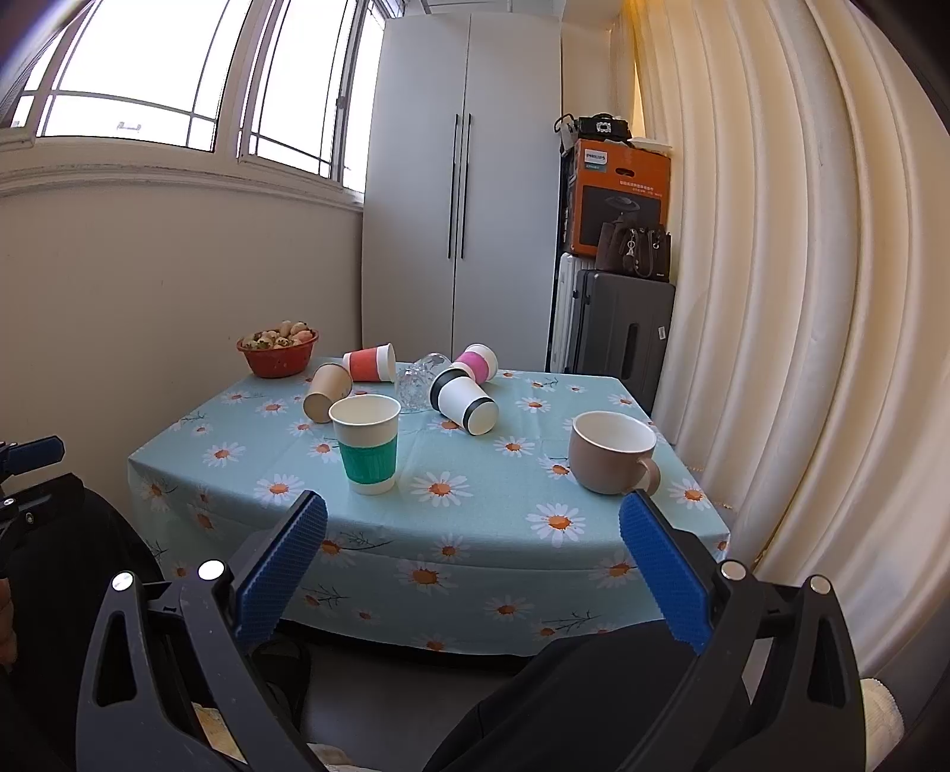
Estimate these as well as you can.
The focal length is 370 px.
### If every pixel's x is replaced by the image width minus x, which side of the green-sleeved cup at 364,419 does the tan cup at 621,435 land on, left or right?
left

### Suppose someone at the camera is told the green-sleeved cup at 364,419 is leftward of the tan cup at 621,435. Were they told the truth?
yes

